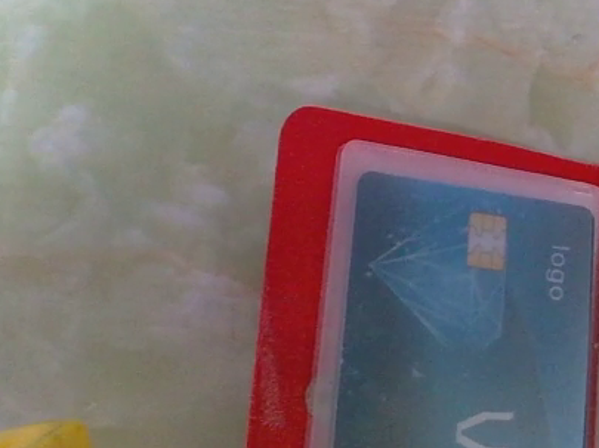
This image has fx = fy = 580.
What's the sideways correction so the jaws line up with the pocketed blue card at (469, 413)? right 1.7 cm
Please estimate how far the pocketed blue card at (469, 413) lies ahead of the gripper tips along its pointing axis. roughly 1.3 cm
